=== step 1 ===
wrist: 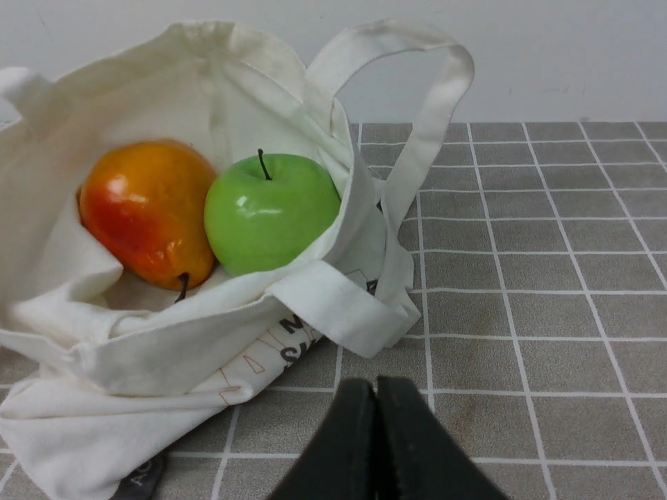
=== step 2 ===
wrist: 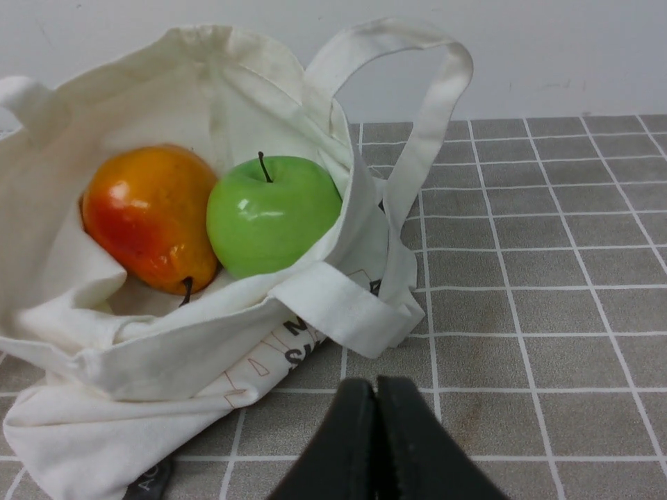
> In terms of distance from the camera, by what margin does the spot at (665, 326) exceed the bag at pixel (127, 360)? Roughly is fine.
7 cm
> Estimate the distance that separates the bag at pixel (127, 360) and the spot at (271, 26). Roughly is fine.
37 cm
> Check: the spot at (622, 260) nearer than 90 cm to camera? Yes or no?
yes
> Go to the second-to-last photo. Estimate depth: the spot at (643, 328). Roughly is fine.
35 cm
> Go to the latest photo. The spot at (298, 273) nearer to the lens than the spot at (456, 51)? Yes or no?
yes
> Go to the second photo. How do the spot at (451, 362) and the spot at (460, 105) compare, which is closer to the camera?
the spot at (451, 362)
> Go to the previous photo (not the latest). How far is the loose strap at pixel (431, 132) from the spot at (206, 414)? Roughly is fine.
24 cm
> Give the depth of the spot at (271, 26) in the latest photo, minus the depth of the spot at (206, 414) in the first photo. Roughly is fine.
25 cm
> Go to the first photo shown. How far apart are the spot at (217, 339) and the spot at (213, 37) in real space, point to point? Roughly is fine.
18 cm
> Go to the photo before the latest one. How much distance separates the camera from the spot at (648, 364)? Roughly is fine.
33 cm
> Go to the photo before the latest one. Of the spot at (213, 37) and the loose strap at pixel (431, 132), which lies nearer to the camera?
the spot at (213, 37)
